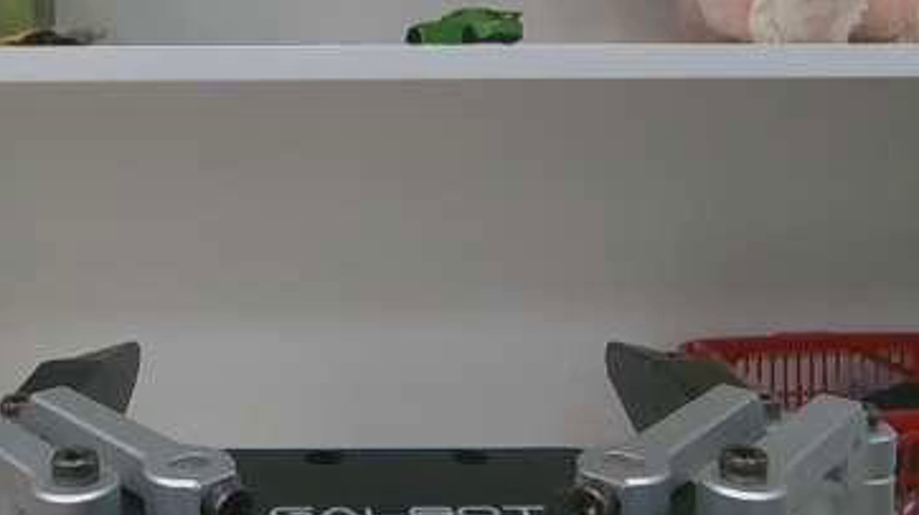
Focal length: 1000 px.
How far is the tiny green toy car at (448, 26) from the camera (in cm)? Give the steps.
True span ~ 7.6 cm
Opposite edges: (409, 26), (521, 26)
Span in the image = 521 - 409 = 112 px
Distance from the camera = focal length * true span / span in the image = 1000 * 7.6 / 112 = 67.9 cm
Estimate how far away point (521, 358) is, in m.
0.797
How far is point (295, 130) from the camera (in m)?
0.770
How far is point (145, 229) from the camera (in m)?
0.767
